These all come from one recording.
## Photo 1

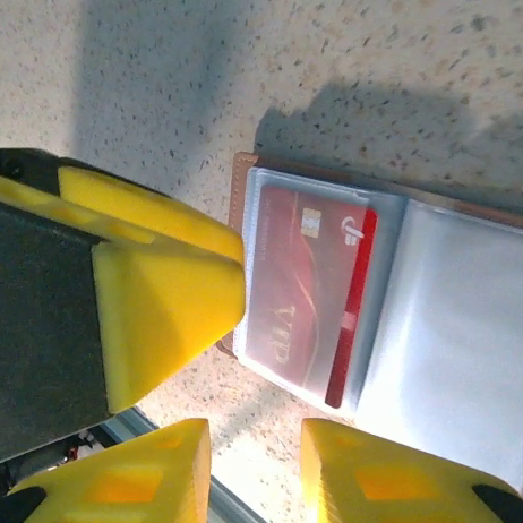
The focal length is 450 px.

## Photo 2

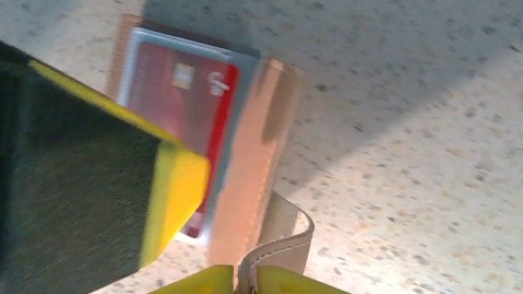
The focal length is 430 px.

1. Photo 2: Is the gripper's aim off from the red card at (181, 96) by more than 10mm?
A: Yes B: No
A
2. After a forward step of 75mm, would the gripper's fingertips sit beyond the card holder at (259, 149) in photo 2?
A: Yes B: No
B
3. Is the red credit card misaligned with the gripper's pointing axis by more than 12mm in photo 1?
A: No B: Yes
B
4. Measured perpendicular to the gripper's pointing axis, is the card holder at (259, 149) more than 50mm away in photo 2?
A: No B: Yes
A
